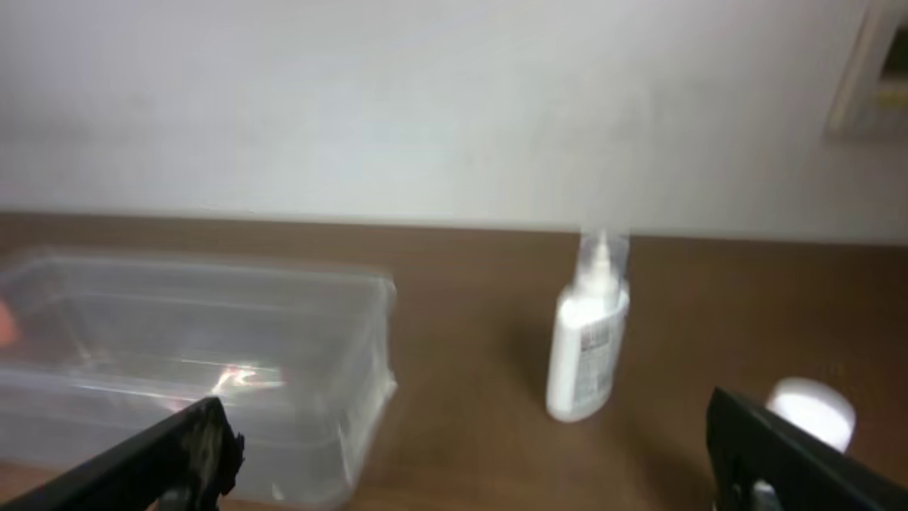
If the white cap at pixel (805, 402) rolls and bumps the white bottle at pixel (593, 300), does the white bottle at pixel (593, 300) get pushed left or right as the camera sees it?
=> Left.
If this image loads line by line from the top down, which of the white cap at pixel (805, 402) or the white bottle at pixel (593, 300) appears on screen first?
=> The white bottle.
